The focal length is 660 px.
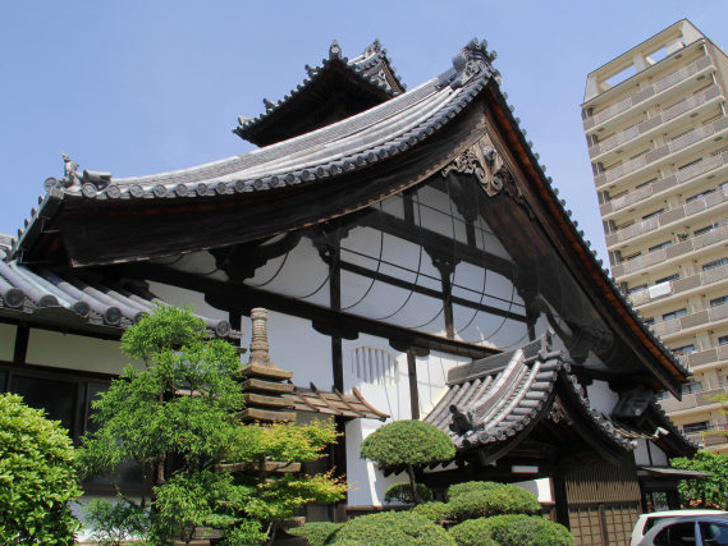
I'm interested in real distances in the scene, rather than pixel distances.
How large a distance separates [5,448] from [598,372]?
14.2 m

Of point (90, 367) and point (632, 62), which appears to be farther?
point (632, 62)

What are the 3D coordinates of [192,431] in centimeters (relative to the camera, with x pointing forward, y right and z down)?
(551, -144, 133)

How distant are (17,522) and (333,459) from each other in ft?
20.2

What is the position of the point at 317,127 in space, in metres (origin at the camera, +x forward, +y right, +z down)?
(17.99, -1.26, -3.98)

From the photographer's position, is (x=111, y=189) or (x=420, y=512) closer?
(x=111, y=189)

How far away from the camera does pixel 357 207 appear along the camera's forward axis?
32.5ft

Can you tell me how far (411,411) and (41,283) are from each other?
686 centimetres

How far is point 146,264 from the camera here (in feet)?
29.5

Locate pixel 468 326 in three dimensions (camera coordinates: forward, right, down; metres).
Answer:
(13.81, 2.19, 1.12)

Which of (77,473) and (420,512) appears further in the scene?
(420,512)

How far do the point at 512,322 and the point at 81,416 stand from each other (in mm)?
9971

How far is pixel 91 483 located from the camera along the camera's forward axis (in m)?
7.21

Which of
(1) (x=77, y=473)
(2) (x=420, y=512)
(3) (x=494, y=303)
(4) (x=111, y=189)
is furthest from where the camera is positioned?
(3) (x=494, y=303)

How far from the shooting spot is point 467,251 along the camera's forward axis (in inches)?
568

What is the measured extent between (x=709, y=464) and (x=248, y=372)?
21.0 m

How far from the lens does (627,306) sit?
47.6ft

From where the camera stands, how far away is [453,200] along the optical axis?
14299mm

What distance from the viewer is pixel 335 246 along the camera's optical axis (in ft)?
37.8

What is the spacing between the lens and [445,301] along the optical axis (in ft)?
44.1

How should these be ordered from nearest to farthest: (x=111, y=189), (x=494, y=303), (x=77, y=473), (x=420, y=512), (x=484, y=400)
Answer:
1. (x=77, y=473)
2. (x=111, y=189)
3. (x=420, y=512)
4. (x=484, y=400)
5. (x=494, y=303)

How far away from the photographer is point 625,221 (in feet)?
174

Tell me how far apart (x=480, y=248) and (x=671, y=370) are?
18.5 ft
